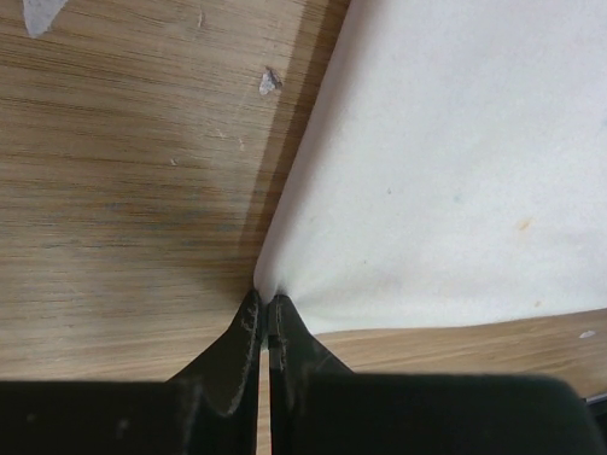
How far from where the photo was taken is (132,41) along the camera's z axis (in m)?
0.09

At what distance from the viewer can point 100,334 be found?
0.13m

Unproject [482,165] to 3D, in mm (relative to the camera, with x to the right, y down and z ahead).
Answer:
(54, -18, 146)

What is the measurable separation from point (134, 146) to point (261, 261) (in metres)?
0.05

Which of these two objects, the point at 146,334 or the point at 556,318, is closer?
the point at 146,334

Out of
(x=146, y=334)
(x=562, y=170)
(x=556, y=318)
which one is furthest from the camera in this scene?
(x=556, y=318)

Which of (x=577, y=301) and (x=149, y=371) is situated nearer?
(x=149, y=371)

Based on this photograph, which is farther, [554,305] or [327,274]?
[554,305]

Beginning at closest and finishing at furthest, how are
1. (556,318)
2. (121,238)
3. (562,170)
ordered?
(121,238) < (562,170) < (556,318)

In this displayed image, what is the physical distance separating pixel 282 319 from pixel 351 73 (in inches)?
2.39

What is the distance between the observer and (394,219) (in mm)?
145

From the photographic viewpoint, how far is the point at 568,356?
0.33 meters

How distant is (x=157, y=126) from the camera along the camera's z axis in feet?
0.33

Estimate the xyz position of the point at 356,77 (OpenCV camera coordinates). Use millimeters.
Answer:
(12, -35, 112)

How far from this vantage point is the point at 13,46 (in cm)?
8.1

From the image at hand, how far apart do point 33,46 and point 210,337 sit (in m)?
0.10

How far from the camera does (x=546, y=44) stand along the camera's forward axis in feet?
0.42

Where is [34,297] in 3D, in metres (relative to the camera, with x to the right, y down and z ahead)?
(-0.067, 0.017, 0.113)

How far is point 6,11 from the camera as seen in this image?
0.08 meters

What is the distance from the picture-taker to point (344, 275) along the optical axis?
15.1 centimetres

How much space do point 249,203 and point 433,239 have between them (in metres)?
0.07
